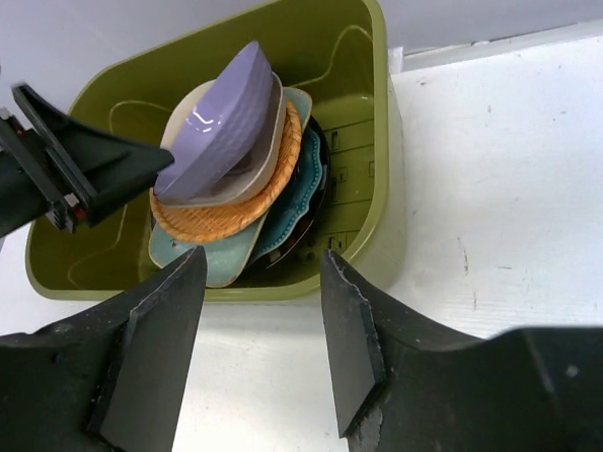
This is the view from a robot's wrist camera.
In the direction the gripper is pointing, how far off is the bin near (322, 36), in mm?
302 millimetres
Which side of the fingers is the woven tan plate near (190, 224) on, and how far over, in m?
Left by 0.077 metres
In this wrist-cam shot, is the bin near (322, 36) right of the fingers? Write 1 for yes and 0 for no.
1
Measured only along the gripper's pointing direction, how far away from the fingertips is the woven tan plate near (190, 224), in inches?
5.7 inches
